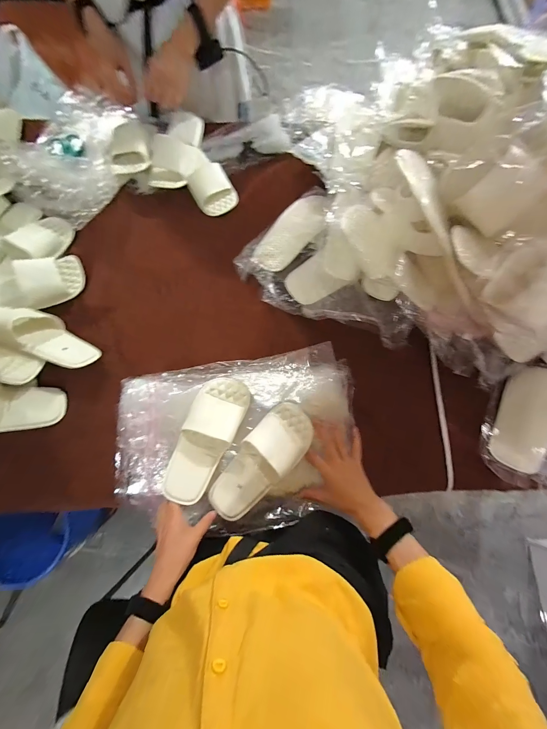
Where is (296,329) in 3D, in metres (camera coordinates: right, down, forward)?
(0.052, -0.080, 0.621)

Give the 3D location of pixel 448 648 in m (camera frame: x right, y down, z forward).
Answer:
(0.189, 0.306, 0.295)

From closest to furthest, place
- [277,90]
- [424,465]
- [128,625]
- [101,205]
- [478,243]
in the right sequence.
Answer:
[128,625], [478,243], [424,465], [101,205], [277,90]

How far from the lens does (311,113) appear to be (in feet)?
2.299

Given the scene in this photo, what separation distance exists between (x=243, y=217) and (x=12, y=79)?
100.8 cm

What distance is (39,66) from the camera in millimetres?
856

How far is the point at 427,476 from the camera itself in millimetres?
548

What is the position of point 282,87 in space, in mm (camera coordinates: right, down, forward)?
(65, -2042, 2016)

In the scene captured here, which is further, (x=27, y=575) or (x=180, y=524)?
(x=27, y=575)

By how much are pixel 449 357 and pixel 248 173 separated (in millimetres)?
664

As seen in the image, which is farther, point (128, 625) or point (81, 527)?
point (81, 527)

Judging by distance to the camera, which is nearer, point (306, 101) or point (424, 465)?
point (424, 465)

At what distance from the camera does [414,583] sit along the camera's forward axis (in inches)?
13.39

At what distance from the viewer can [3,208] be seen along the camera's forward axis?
0.656 meters

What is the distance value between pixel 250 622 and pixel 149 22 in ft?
3.602

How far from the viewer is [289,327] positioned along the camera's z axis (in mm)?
622

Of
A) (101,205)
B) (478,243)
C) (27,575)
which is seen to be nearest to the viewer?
(478,243)

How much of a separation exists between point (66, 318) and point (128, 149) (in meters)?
0.453

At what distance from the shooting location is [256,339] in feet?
2.082

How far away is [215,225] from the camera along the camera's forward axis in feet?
2.248

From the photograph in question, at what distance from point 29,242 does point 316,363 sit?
0.697 meters

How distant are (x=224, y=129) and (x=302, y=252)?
44.9 centimetres

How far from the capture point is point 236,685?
211mm
